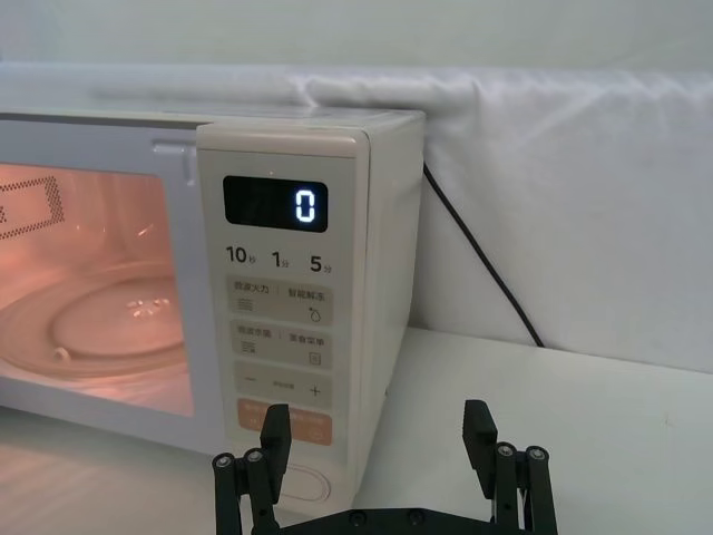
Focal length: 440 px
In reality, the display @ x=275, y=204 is 0.9 inches wide.
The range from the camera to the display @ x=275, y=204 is 8.1 inches.
